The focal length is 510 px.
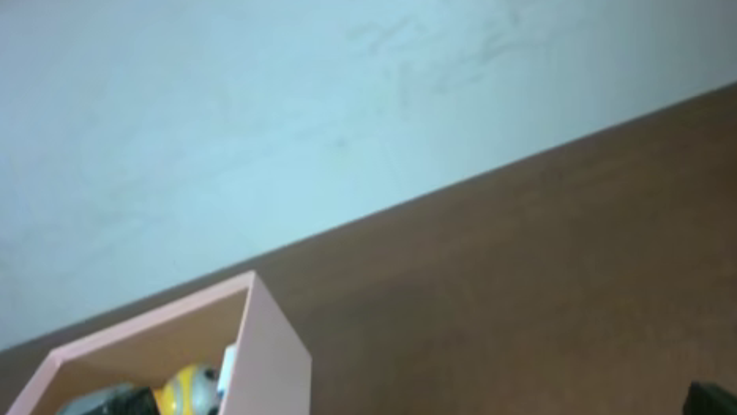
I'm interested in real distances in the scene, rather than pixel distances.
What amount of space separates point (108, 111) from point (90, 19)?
0.096 metres

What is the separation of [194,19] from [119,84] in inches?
4.51

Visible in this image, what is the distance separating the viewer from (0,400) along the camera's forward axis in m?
0.629

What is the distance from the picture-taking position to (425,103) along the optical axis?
0.588 m

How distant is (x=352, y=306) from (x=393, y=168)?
0.648 feet

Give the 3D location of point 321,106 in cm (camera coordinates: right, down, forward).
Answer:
(-5.2, -11.4, 59.2)

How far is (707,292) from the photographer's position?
1.107 ft

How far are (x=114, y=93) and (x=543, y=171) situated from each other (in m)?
0.485

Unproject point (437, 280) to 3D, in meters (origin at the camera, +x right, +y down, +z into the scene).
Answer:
(0.067, 0.069, 0.480)

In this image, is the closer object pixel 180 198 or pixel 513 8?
pixel 513 8

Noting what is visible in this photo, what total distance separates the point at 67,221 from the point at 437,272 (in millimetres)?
476

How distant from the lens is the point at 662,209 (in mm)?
433

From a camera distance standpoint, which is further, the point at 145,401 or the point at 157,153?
the point at 157,153

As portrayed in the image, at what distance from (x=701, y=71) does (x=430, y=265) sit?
0.393 m

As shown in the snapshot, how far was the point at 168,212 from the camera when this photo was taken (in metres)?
0.655

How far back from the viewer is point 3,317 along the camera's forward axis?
734 millimetres

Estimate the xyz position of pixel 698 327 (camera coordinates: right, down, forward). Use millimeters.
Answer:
(218, 79, 317)

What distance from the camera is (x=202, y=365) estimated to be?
418mm

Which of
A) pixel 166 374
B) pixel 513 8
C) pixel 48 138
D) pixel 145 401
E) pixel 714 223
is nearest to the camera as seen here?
pixel 145 401

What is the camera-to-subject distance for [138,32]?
0.559m

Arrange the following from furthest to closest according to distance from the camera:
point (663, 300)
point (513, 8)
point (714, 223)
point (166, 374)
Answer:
point (513, 8)
point (166, 374)
point (714, 223)
point (663, 300)

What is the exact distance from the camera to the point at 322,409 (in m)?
0.399

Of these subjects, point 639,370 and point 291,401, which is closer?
point 639,370
